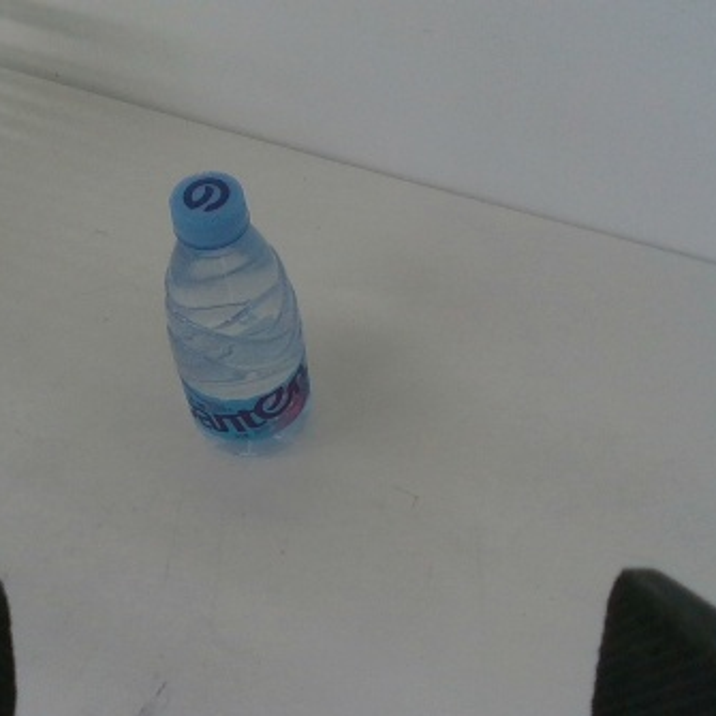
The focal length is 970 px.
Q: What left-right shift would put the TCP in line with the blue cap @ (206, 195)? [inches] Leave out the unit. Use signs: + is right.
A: -1
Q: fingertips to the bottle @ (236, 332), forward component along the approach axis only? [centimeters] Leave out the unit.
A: 32
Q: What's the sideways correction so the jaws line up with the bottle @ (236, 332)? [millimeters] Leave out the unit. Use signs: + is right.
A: -15
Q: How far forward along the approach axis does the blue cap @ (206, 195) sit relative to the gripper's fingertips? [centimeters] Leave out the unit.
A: 30
